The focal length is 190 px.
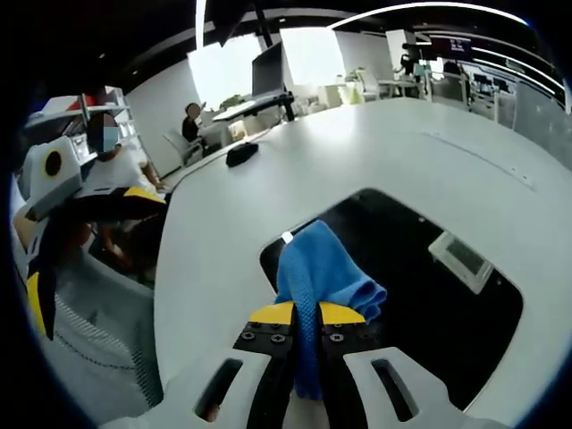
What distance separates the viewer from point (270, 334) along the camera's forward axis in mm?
72

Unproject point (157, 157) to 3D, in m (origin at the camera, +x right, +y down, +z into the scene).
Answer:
(-3.319, -1.439, 3.366)

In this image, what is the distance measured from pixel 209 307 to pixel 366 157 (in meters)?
0.301

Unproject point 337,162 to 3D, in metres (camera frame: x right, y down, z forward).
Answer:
(0.063, -0.092, 0.294)

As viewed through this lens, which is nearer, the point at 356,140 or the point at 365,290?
the point at 365,290

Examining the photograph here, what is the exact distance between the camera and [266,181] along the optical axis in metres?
0.297

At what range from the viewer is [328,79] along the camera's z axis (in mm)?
3922

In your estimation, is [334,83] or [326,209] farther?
[334,83]

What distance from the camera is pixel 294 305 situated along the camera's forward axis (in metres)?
0.100

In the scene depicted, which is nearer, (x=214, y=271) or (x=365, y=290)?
(x=365, y=290)

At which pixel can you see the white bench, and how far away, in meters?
(357,143), 0.339 meters

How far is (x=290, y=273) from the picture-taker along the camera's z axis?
12.1 cm

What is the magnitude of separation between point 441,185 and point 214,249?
11.84 inches

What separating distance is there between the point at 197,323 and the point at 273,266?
0.092 meters

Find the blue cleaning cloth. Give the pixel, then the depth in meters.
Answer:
[320, 268], 0.123 meters

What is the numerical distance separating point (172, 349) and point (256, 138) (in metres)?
0.570

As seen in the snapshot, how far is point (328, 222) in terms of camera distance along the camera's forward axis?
190 mm

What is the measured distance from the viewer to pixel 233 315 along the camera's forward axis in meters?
0.138

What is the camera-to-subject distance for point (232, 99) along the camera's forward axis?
2.212m

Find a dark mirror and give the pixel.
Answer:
(438, 313)
